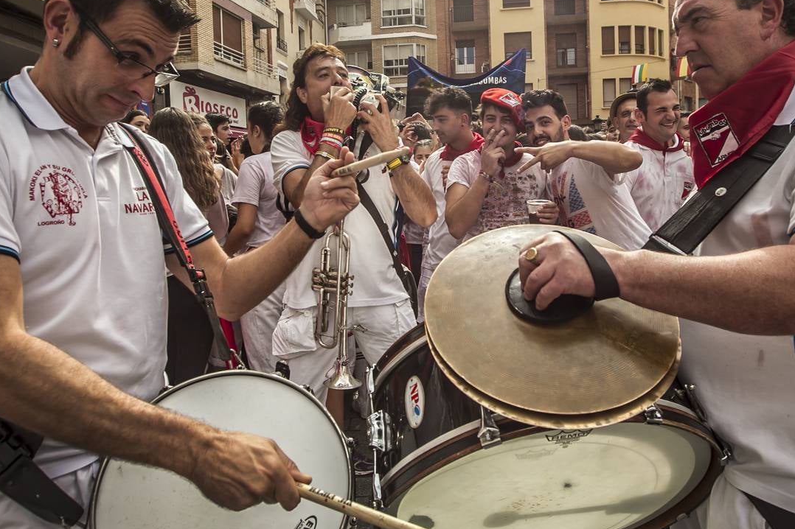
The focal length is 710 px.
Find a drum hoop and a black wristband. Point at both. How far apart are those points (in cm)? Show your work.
Drum hoop: pixel (522, 429), depth: about 95.7 cm
Black wristband: pixel (596, 267), depth: about 88.1 cm
Difference across the image: about 24.1 cm
Depth difference = 95.7 - 88.1 = 7.6 cm
Straight-line distance = sqrt(difference across the image^2 + depth difference^2) = sqrt(24.1^2 + 7.6^2) = 25.3 cm
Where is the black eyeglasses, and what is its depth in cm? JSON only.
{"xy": [131, 62], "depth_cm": 108.3}
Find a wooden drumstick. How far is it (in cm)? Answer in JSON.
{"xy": [372, 161], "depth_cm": 119.4}
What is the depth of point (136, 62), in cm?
109.0
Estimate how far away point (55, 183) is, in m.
0.98
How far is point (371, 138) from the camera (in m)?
2.15
